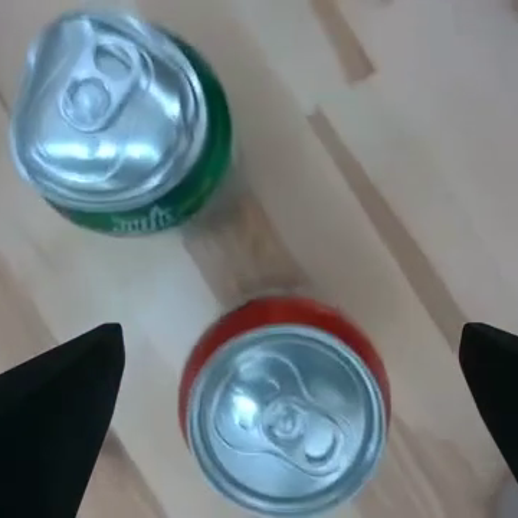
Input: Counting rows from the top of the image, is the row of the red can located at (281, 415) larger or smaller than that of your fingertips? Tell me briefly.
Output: The row number is larger for the red can located at (281, 415).
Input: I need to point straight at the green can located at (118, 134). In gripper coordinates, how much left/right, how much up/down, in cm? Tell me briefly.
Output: Go 4.3 centimetres left and 4.6 centimetres up.
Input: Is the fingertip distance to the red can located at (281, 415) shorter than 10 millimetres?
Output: no
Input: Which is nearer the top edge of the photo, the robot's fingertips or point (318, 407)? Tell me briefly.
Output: The robot's fingertips are closer to the top edge than point (318, 407).
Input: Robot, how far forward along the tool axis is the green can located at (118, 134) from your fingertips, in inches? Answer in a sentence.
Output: The forward distance from the fingertips along the tool axis to the green can located at (118, 134) is 0.9 inches.
